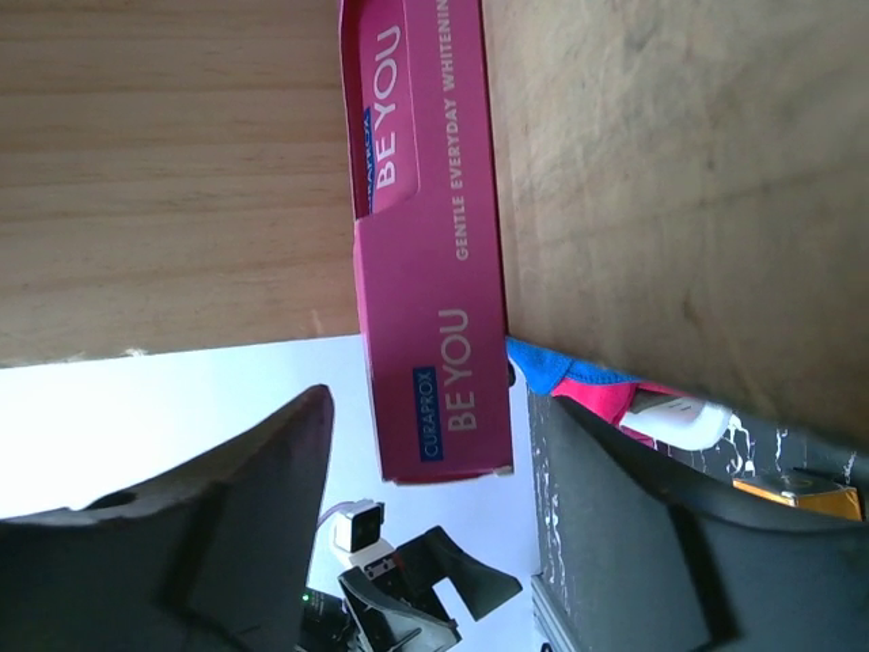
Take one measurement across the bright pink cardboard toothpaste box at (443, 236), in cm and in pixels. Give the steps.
Real size: about 3.3 cm
Edges: (354, 243), (497, 233)
Apparent size = sqrt((497 - 354)^2 + (243 - 233)^2) = 143 px
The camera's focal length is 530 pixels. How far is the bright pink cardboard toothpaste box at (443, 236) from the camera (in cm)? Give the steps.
Distance = focal length * real size / apparent size = 530 * 3.3 / 143 = 12.2 cm
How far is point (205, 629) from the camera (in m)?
0.073
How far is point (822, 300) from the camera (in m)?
0.037
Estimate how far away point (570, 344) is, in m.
0.086
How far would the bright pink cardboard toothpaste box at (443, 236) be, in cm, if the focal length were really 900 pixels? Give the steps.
Distance = focal length * real size / apparent size = 900 * 3.3 / 143 = 20.8 cm
